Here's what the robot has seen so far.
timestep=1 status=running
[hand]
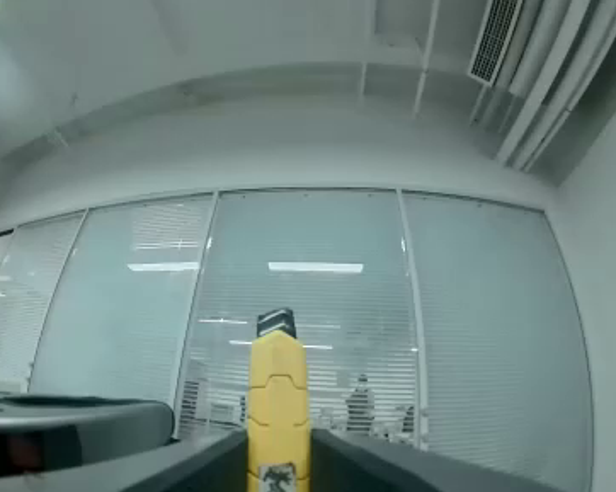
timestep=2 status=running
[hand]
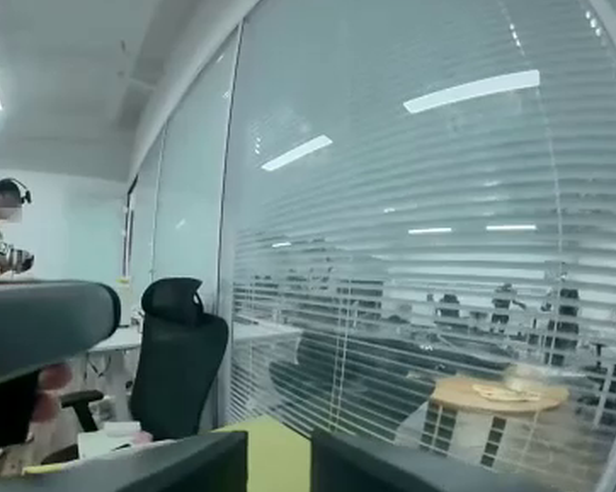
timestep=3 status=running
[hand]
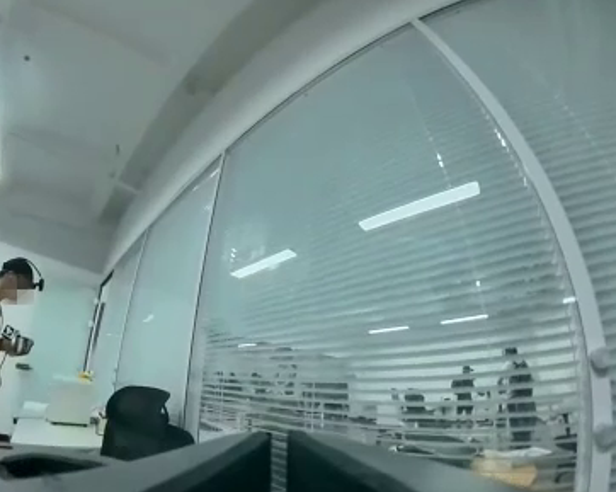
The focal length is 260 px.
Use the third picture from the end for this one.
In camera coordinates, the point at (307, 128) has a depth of 1.9 metres.
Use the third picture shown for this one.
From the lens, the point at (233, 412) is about 0.6 metres away.
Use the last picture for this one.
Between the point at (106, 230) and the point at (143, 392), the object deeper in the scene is the point at (106, 230).
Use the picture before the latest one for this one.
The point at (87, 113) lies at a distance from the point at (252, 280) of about 3.8 metres.
